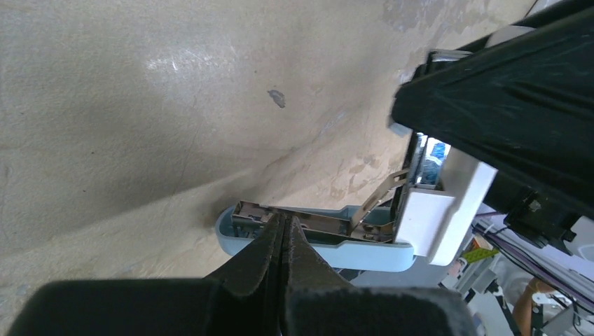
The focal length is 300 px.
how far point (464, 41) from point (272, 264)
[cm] Close to 24.7 centimeters.
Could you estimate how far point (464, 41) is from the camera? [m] 0.241 meters from the camera.
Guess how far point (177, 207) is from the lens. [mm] That's 151 millimeters.
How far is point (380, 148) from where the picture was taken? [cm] Roughly 25.0 centimeters.
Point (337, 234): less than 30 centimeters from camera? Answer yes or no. yes
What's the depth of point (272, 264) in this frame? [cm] Approximately 8.5 centimeters.
